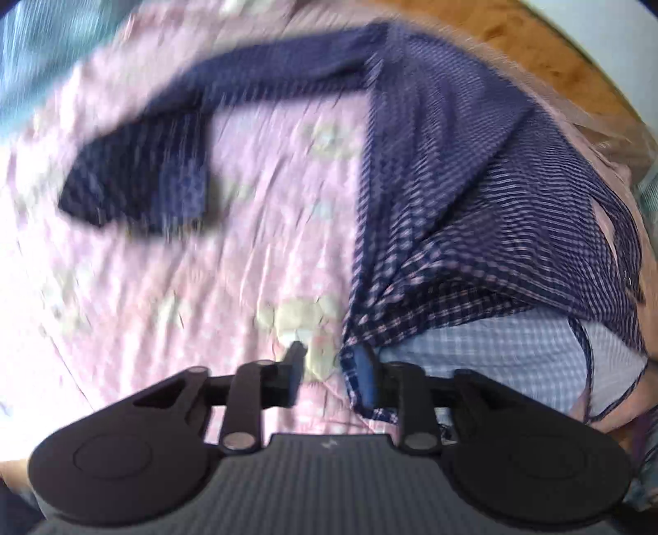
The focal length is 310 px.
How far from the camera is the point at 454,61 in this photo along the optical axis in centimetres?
40.0

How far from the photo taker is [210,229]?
210 mm

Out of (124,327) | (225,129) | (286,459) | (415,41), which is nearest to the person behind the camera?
(286,459)

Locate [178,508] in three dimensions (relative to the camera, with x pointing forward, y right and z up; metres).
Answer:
(0.037, -0.027, -0.039)

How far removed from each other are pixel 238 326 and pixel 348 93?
11.34 inches

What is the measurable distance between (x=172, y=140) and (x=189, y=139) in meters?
0.01

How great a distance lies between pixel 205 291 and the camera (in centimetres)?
19.2

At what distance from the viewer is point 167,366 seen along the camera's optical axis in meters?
0.16

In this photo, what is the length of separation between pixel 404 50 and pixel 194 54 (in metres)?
0.32

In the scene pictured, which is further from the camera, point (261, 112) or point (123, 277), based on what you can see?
point (261, 112)

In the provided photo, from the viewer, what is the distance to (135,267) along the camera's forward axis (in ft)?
0.58

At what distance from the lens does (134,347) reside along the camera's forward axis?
0.16m

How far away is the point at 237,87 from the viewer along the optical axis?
0.804 ft

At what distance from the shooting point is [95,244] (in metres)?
0.17

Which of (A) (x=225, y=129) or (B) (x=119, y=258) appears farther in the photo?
(A) (x=225, y=129)

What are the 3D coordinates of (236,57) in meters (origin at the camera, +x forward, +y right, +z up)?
(0.261, -0.109, 0.252)

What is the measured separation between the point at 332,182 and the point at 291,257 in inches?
3.33

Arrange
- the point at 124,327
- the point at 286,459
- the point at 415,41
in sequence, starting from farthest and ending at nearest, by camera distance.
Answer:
the point at 415,41 → the point at 124,327 → the point at 286,459

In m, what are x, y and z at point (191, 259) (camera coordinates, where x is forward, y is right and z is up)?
(0.197, -0.099, 0.017)

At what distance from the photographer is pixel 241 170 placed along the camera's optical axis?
0.775 feet

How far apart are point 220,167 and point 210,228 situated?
6.1cm

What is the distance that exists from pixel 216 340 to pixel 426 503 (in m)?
0.17

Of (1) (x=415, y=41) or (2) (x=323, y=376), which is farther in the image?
(1) (x=415, y=41)
